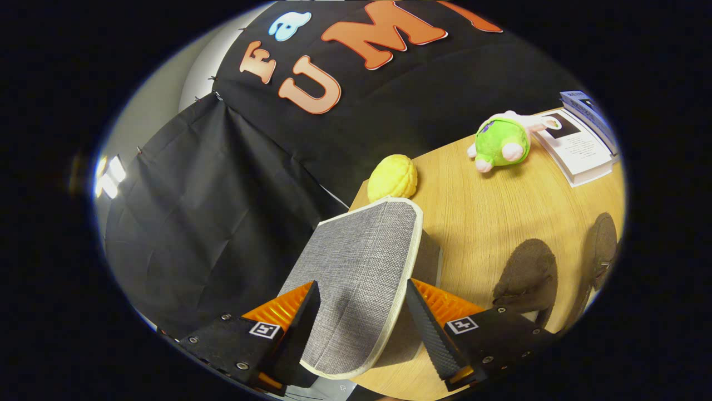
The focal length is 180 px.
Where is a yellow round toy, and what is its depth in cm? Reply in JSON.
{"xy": [393, 176], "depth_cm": 47.4}
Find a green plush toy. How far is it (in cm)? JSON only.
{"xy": [500, 142], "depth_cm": 24.6}
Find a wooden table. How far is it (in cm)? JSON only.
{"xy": [473, 211], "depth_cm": 32.3}
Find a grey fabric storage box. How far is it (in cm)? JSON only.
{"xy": [431, 260], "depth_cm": 26.5}
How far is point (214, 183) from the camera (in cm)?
73.1
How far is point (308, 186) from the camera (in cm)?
94.0
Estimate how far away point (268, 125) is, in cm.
84.5
